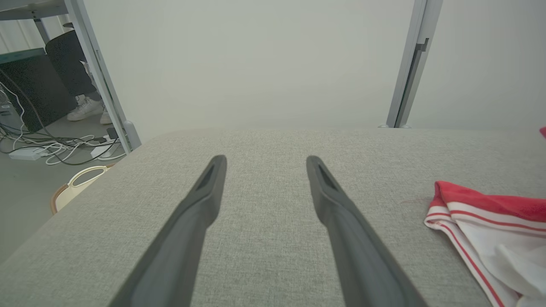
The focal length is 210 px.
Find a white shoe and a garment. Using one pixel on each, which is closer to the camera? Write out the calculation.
White shoe: at (90, 108), depth ≈ 163.1 cm
Garment: at (63, 48), depth ≈ 137.7 cm
Depths: 137.7 < 163.1
Closer to the camera: garment
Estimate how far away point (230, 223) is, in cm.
22.3
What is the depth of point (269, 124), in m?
0.77
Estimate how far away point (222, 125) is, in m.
0.81
